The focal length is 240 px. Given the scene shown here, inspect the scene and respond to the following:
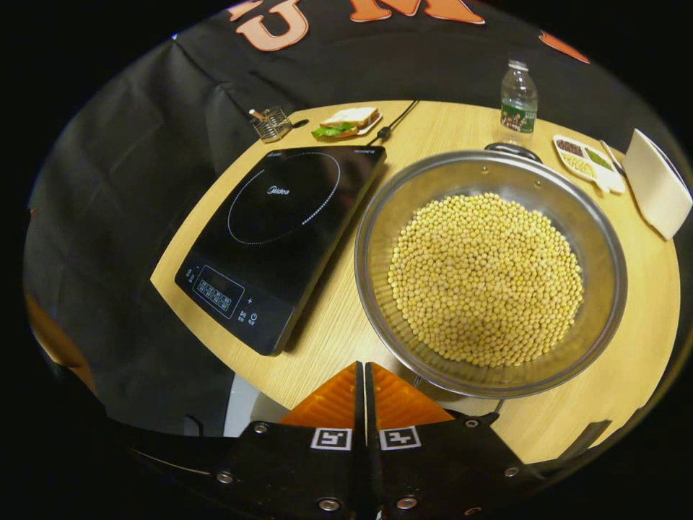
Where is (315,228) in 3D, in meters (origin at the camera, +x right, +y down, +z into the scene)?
(-0.039, -0.046, 0.296)

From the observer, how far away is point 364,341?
244 mm

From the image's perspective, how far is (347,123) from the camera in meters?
0.474

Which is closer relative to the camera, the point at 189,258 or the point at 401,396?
the point at 401,396

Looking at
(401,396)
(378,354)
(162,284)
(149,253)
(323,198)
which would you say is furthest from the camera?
(149,253)

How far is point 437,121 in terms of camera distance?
45.8 cm

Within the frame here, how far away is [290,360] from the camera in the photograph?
261 mm

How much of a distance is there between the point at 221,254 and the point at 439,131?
515 millimetres

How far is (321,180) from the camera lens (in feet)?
1.124

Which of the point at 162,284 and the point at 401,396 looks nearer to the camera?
the point at 401,396

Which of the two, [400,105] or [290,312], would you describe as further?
[400,105]

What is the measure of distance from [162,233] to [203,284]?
651 millimetres

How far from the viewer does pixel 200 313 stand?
1.199 ft

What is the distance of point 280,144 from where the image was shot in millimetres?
624

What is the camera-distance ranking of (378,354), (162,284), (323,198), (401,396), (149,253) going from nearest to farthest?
(401,396) < (378,354) < (323,198) < (162,284) < (149,253)

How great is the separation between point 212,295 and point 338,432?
30.3 centimetres

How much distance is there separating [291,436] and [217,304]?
27.8 cm

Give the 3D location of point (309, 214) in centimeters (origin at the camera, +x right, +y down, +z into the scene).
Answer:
(-4.9, -7.1, 31.3)

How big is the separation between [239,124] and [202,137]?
0.186 m

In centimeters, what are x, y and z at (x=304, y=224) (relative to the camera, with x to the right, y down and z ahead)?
(-5.4, -5.4, 30.6)

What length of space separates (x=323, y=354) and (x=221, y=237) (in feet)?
0.870

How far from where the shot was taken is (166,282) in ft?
1.558

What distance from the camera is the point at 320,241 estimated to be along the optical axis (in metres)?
0.282
